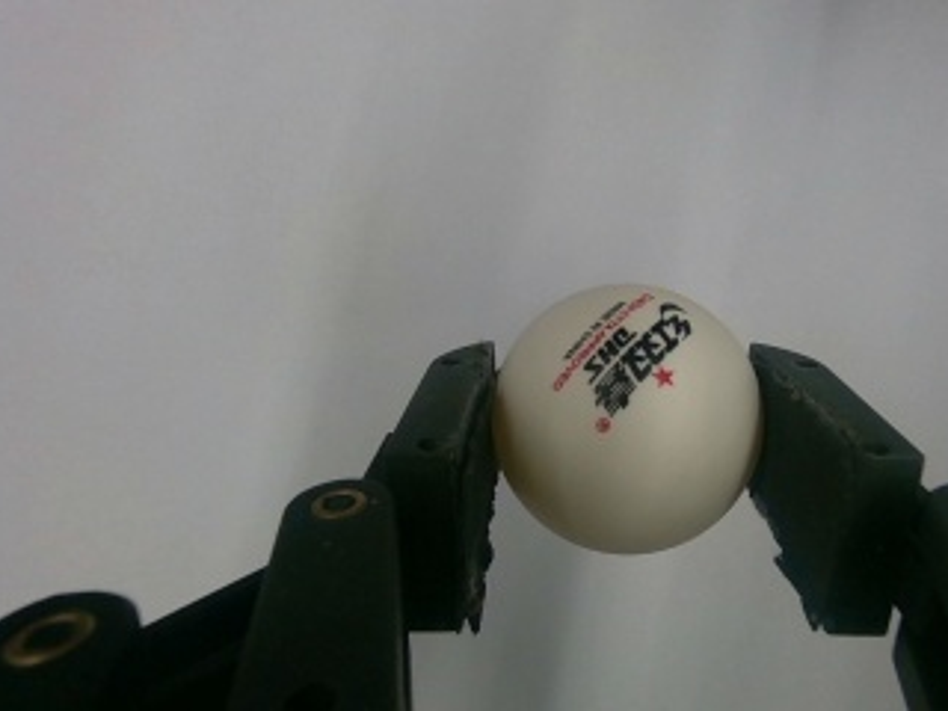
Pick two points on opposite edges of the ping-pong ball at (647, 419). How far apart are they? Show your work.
Actual span ≈ 3.4 cm
Endpoints: (496, 419), (759, 419)
Span in the image = 759 - 496 = 263 px
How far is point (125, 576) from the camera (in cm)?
22.5
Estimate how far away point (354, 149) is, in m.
0.24
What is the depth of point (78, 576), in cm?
22.7
